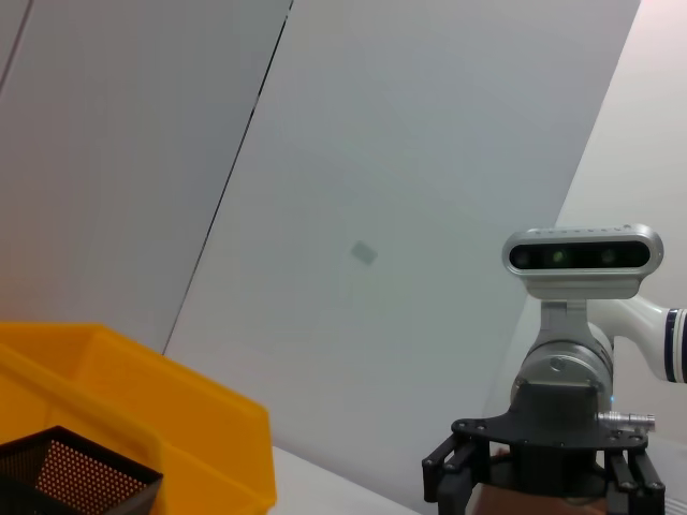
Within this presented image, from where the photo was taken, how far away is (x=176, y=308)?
2.804 feet

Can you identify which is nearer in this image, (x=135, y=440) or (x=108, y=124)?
(x=135, y=440)

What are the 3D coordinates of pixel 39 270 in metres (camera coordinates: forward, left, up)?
(0.544, 0.245, -0.008)

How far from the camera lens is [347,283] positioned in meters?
0.840

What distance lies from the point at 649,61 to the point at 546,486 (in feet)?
3.240

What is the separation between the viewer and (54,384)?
16.66 inches

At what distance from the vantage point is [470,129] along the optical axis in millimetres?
839

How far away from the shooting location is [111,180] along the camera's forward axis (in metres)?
0.610

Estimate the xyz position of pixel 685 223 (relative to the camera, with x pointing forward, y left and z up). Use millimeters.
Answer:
(1078, -569, 61)

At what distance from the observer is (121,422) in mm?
401

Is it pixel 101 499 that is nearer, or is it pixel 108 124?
pixel 101 499

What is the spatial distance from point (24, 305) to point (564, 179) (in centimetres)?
62.1

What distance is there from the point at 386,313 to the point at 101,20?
18.43 inches

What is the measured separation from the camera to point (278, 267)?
861 mm

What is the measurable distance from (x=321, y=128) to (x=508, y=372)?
1.312 ft

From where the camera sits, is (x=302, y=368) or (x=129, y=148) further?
(x=302, y=368)

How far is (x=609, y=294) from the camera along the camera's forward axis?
42.8 centimetres

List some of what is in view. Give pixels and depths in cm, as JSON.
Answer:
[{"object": "pen holder", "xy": [64, 472], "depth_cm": 37.2}, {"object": "trash can", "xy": [162, 420], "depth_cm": 53.8}]
